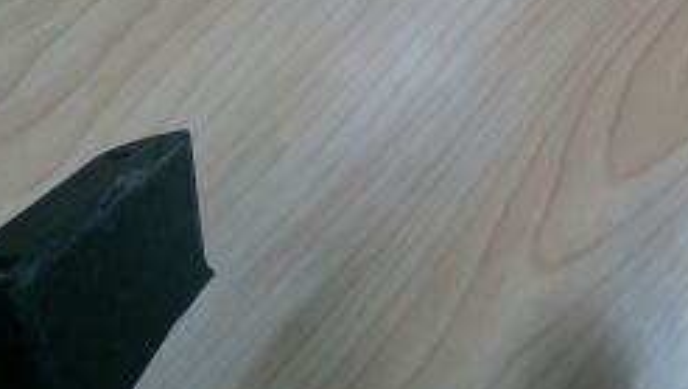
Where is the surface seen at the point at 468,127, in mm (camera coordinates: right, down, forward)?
(29, -16, 139)

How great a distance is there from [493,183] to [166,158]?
0.075 metres

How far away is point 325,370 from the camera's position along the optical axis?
120 mm

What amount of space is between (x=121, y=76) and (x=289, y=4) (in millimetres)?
45

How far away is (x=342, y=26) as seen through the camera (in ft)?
0.504

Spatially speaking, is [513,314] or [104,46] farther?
[104,46]

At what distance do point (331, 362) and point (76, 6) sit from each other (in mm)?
111

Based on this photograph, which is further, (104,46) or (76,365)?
(104,46)

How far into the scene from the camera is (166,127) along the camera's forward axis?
0.474 ft

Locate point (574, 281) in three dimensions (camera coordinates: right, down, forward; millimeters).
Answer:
(48, 18, 123)

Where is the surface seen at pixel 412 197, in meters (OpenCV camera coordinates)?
(0.015, 0.001, 0.133)

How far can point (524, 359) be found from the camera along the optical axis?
0.385 feet

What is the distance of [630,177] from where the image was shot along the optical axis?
0.131 m

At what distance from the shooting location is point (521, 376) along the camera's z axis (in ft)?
0.381

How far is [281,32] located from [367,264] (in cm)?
6.5

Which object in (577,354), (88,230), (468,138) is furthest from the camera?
(468,138)

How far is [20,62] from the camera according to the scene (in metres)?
0.154

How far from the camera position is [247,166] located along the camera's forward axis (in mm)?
139

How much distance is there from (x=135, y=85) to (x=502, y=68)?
0.089 m

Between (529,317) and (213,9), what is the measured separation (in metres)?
0.108

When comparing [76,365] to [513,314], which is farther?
[513,314]

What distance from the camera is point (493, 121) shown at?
0.139 meters

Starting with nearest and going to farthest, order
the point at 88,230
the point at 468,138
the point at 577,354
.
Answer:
the point at 88,230 → the point at 577,354 → the point at 468,138
